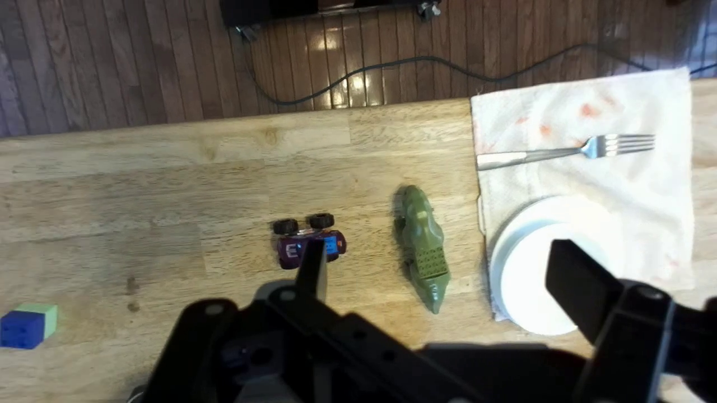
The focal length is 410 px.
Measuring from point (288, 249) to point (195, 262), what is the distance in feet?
0.396

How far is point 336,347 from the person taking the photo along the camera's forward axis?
87 mm

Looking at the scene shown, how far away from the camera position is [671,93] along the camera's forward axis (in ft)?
1.582

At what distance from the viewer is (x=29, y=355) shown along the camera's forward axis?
47.6cm

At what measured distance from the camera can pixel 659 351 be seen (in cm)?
8.5

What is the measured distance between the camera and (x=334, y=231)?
439mm

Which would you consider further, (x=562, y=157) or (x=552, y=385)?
(x=562, y=157)

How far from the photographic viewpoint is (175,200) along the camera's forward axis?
1.484 feet

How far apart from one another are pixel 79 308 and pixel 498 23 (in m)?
1.355

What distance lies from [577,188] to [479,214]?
0.404 feet

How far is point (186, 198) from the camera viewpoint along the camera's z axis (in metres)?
0.453

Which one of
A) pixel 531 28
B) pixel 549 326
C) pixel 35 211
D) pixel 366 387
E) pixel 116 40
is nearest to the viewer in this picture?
pixel 366 387

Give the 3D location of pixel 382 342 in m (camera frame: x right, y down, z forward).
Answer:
(0.005, 0.030, 0.088)

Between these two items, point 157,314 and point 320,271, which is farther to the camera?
point 157,314

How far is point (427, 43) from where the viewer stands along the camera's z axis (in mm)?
1324

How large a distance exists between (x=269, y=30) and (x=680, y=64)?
139.9 cm

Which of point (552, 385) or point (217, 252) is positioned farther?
point (217, 252)

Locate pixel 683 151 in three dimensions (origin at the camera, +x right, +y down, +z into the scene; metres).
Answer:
(0.390, -0.064, 0.498)

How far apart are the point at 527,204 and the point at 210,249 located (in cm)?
37.5

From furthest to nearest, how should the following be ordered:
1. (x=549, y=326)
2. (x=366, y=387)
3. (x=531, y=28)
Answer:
(x=531, y=28) > (x=549, y=326) > (x=366, y=387)

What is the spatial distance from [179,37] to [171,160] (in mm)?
979

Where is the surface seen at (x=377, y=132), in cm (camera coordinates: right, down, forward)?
(1.8, -8.1, 46.0)

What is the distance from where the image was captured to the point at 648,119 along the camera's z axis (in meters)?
0.485
